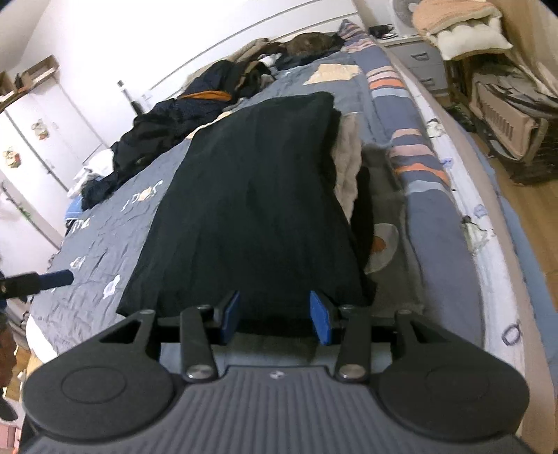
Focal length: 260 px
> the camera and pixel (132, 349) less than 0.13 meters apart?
yes
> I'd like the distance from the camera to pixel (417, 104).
roughly 0.447 meters
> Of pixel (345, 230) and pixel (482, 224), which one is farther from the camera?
pixel (482, 224)
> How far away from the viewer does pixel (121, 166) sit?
roughly 0.985 meters
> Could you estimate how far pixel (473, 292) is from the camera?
roughly 0.180 meters
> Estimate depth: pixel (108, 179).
roughly 1.040 meters
